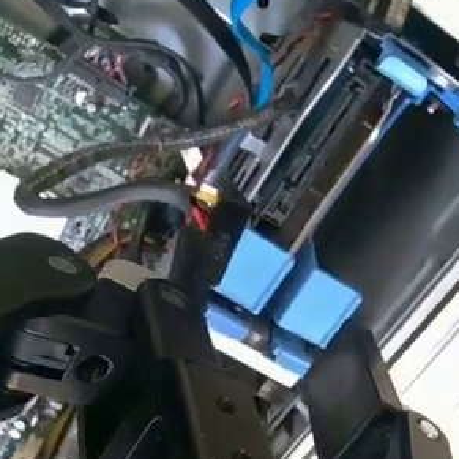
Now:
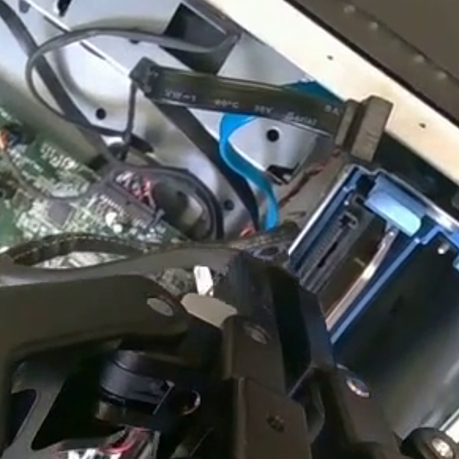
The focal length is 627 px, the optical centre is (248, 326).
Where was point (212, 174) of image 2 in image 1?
[181, 44]
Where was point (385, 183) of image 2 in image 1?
[394, 48]
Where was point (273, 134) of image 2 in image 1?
[264, 1]
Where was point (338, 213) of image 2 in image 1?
[345, 79]
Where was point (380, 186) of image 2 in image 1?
[390, 51]
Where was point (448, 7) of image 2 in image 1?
out of view
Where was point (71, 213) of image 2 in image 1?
[38, 95]
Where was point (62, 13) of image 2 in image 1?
out of view
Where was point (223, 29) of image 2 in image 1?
out of view
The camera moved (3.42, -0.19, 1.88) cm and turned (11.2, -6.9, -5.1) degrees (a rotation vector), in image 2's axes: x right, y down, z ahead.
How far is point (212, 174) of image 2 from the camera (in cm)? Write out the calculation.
Same point in image 1: (181, 44)
Lens distortion: small
Without the rotation = (181, 44) rotated by (-11.2, 6.9, 5.1) degrees = (277, 181)
Shift in x = 277 - 212 = 65 px
Pixels from centre = 277 - 248 = 29 px
Depth = (focal length * move right - pixels from centre * move ahead) / shift = (627 * 3.42 - 29 * 1.88) / 65 = (2144.34 - 54.52) / 65 = 2089.82 / 65 = 32.2 cm
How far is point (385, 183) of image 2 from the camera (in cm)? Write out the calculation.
Same point in image 1: (394, 48)
Lens distortion: small
Without the rotation = (394, 48) rotated by (-11.2, 6.9, 5.1) degrees = (483, 194)
Shift in x = 483 - 385 = 98 px
Pixels from centre = 483 - 248 = 235 px
Depth = (focal length * move right - pixels from centre * move ahead) / shift = (627 * 3.42 - 235 * 1.88) / 98 = (2144.34 - 441.8) / 98 = 1702.54 / 98 = 17.4 cm
